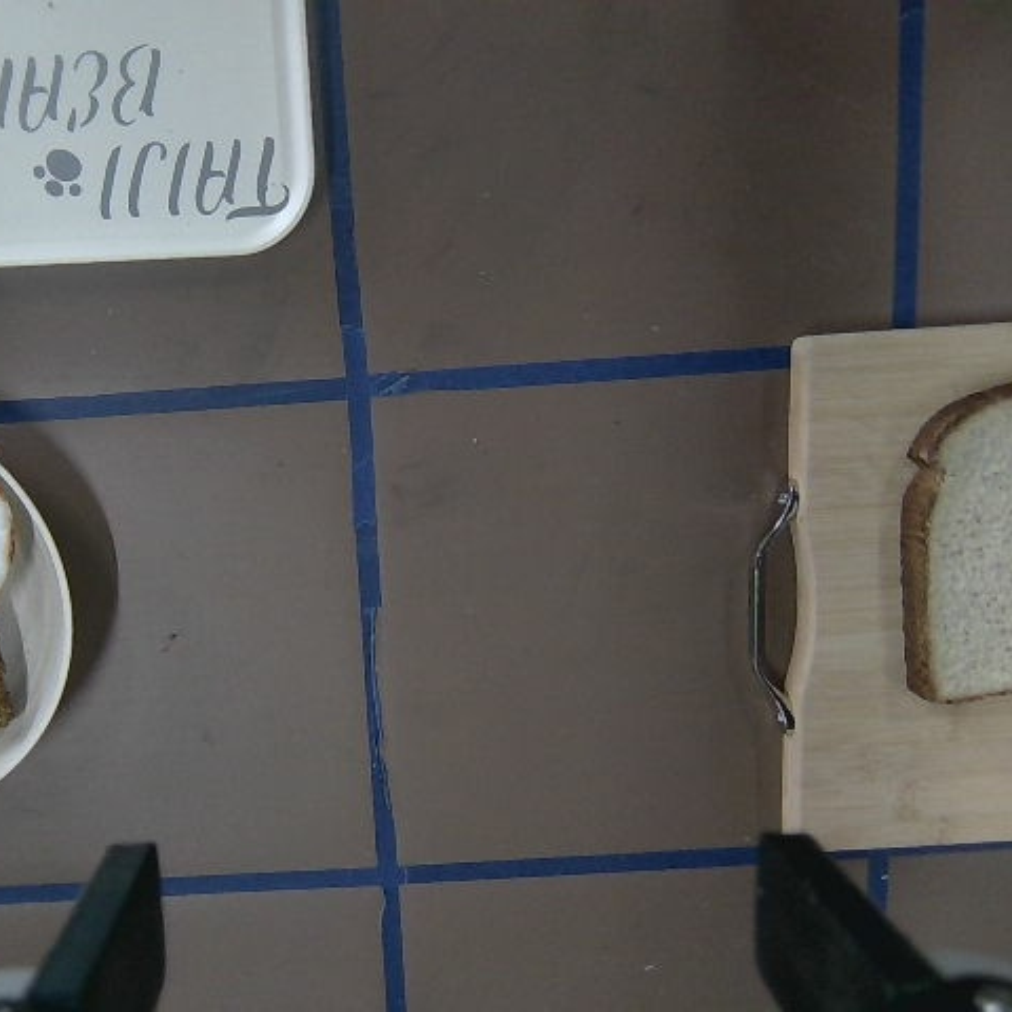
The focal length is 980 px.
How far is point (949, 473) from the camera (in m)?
0.408
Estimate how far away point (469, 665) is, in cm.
45.7
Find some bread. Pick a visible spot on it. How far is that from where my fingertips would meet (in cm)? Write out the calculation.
Where the fingertips would meet: at (451, 859), depth ≈ 16.0 cm
Bread: at (977, 496), depth ≈ 41.1 cm
Ahead = object depth - fingertip depth = 41.1 - 16.0 = 25.1 cm
Right of the fingertips ≈ 23.9 cm
Down from the fingertips ≈ -6.2 cm
Distance = √(ahead² + right² + down²) = √(25.1² + 23.9² + (-6.2)²) = 35.2 cm
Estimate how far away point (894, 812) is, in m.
0.452
